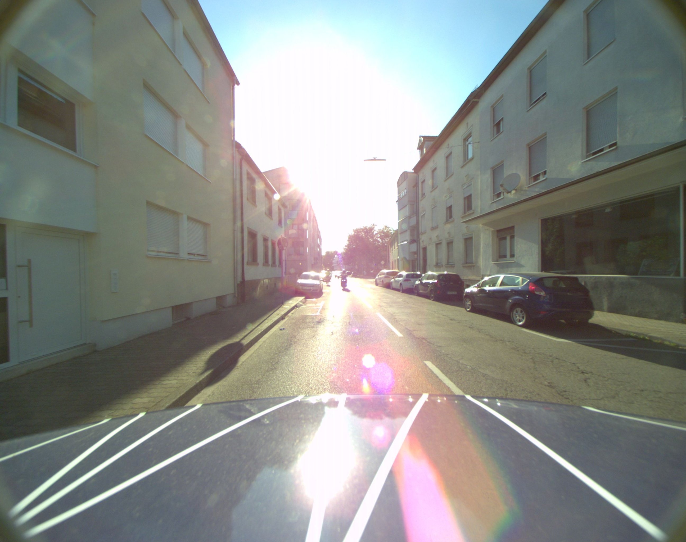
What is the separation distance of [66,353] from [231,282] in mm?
6026

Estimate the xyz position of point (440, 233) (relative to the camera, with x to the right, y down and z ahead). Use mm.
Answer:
(7598, -3208, 19109)

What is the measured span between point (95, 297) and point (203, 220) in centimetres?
419

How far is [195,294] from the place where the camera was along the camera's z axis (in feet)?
24.8

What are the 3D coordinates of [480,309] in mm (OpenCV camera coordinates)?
(4504, 1178, 7993)

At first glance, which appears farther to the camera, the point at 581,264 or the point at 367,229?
the point at 367,229

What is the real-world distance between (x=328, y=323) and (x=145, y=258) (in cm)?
505

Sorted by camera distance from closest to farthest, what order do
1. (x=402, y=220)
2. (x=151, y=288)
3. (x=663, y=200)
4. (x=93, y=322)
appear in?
(x=93, y=322) < (x=151, y=288) < (x=663, y=200) < (x=402, y=220)

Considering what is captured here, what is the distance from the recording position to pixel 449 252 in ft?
58.7

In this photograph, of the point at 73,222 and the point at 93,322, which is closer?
the point at 73,222

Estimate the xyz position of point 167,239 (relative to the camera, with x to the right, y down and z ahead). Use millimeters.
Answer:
(-4735, -922, 6464)

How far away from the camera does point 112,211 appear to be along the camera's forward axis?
4730 mm

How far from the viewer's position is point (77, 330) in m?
4.30

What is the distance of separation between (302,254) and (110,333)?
32.8m

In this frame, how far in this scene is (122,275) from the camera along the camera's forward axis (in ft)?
16.2

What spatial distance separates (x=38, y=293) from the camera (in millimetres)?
3742

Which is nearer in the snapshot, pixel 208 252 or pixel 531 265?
pixel 208 252

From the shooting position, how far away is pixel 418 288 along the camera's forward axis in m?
14.3

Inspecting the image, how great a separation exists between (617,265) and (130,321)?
44.2ft

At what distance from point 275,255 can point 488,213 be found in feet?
44.2

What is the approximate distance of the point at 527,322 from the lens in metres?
6.13

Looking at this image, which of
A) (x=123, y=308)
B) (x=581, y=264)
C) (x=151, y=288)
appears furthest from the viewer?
(x=581, y=264)

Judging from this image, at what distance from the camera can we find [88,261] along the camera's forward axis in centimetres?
438
